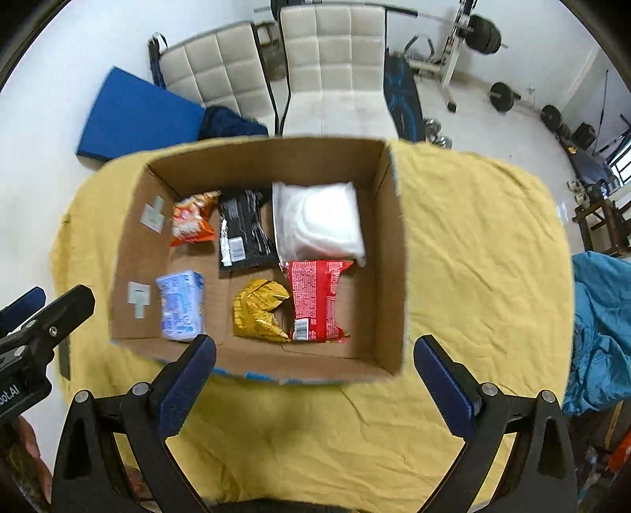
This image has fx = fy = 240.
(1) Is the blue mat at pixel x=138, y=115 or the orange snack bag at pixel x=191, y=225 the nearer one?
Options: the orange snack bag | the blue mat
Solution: the orange snack bag
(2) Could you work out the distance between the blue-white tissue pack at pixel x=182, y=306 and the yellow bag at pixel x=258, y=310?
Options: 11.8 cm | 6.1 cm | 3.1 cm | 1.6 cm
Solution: 11.8 cm
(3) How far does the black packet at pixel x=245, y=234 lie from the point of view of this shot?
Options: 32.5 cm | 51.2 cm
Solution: 32.5 cm
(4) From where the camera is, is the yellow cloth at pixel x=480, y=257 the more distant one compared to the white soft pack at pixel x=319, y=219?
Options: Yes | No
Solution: Yes
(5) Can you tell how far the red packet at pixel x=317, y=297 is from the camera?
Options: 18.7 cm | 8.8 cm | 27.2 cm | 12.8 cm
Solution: 27.2 cm
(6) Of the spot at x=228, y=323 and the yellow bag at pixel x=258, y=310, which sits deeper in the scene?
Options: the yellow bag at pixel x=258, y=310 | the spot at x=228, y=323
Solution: the spot at x=228, y=323
